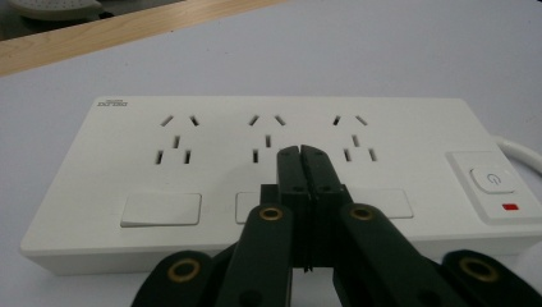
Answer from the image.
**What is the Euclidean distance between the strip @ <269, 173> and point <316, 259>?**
Estimated: 1.9 in.

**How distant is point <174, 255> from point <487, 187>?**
Best guess: 5.2 in.

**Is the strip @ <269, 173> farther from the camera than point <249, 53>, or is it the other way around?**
It would be point <249, 53>.

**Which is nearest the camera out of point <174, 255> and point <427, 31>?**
point <174, 255>

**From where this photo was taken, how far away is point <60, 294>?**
4.4 in.

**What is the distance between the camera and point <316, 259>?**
3.2 in.

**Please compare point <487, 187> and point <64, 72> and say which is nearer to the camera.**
Going with point <487, 187>.

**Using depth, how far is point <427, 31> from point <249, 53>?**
Looks like 6.9 in.

